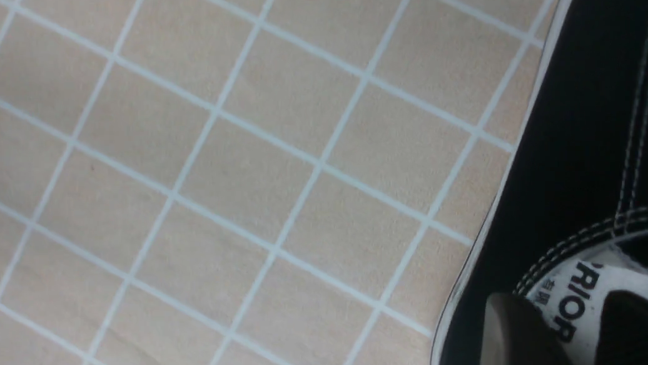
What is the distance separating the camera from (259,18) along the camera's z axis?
0.226m

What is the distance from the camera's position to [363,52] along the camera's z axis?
0.220 m

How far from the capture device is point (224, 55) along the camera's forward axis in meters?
0.228

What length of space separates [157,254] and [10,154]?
0.252 feet

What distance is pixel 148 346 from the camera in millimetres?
237

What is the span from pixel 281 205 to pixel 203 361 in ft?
0.241

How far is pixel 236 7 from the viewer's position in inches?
8.93

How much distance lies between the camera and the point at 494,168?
215mm

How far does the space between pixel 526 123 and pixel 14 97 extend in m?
0.208

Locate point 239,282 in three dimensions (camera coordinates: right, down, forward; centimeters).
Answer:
(-3.4, 4.1, 23.0)

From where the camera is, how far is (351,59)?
0.724 feet

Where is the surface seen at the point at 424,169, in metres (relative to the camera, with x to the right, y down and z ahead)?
(0.039, -0.005, 0.219)

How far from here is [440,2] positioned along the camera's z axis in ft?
0.709

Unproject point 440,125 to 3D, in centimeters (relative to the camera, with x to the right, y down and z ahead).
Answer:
(4.4, -2.2, 21.7)

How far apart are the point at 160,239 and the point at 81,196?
0.126 feet

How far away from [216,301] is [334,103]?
0.307 feet

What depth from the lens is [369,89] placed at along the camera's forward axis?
220 millimetres

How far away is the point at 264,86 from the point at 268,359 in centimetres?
11.0
